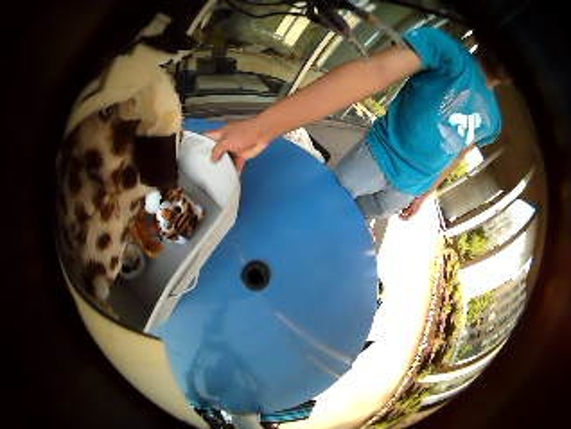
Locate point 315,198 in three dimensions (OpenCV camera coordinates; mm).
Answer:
(109, -58, 485)

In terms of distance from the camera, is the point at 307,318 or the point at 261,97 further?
the point at 261,97

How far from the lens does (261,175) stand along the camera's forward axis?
42.2cm

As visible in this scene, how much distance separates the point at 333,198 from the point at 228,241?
0.413 m

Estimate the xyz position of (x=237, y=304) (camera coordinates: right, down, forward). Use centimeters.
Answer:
(-11.4, 21.2, 27.9)

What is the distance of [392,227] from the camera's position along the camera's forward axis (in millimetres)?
2301

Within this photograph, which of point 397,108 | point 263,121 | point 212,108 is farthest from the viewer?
point 212,108

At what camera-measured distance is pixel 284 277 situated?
1.139 ft

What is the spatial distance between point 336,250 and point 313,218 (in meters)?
0.142

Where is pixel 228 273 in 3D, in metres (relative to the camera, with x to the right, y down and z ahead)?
(-0.133, 0.140, 0.296)

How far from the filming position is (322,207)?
486mm

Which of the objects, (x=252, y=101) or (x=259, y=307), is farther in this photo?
(x=252, y=101)

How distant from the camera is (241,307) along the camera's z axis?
279mm

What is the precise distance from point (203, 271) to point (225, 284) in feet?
0.186

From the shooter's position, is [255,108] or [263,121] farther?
[255,108]

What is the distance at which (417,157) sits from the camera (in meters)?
0.277

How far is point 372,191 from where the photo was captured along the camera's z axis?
523 millimetres

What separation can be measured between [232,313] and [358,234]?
0.523 m

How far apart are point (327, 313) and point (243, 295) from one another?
0.263 m

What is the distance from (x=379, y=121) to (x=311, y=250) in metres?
0.534

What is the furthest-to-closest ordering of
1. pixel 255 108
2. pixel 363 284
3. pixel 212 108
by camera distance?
1. pixel 255 108
2. pixel 212 108
3. pixel 363 284

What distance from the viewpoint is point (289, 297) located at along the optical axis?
334mm

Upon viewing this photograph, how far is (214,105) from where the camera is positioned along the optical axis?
100.3 cm
